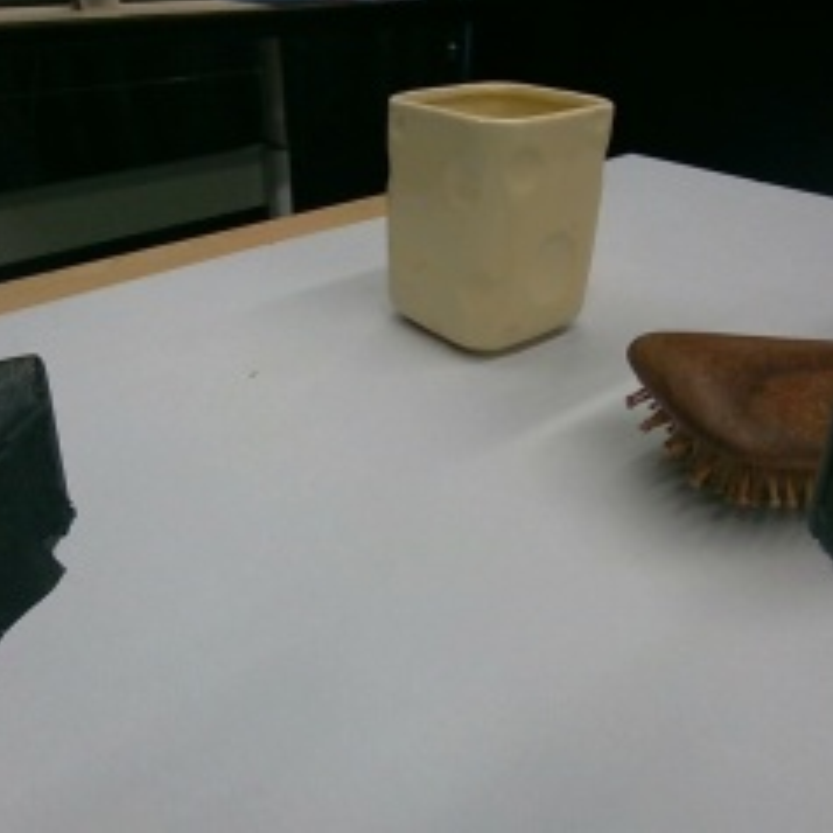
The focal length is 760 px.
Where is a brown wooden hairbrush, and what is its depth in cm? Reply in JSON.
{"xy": [736, 390], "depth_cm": 25.6}
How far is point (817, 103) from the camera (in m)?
0.969
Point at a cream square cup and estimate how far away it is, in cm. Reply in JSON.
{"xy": [502, 141], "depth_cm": 30.7}
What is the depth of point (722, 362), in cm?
26.4
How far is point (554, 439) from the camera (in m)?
0.309
